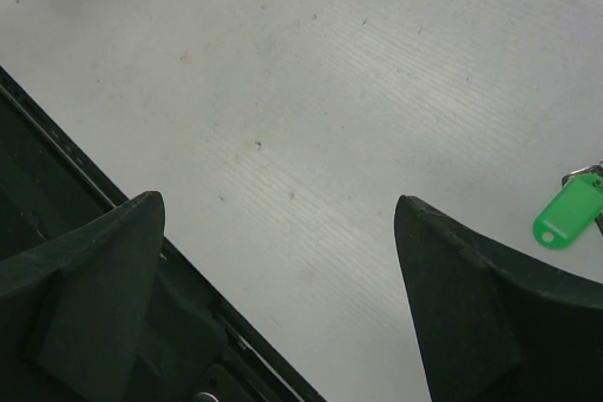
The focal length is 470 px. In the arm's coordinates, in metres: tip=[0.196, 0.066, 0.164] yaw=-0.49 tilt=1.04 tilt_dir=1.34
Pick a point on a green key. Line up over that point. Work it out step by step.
Green key: pixel (585, 196)
Going straight down, the gripper lands at: (384, 204)
Gap right in the picture: about 0.113 m
Gap up in the picture: about 0.005 m
Picture right, in the arm's axes = (cos(yaw), sin(yaw)) = (cos(-0.49), sin(-0.49)) = (0.882, -0.471)
Picture up, in the arm's axes = (-sin(yaw), cos(yaw)) = (0.471, 0.882)
Move = gap right * picture right + gap up * picture up = 0.113 * (0.882, -0.471) + 0.005 * (0.471, 0.882) = (0.102, -0.049) m
Target = tip + move = (0.196, 0.066) + (0.102, -0.049) = (0.298, 0.017) m
Distance to move = sqrt(0.102^2 + (-0.049)^2) = 0.113 m
Already lined up (within 0.02 m)? 0.113 >= 0.02, so no
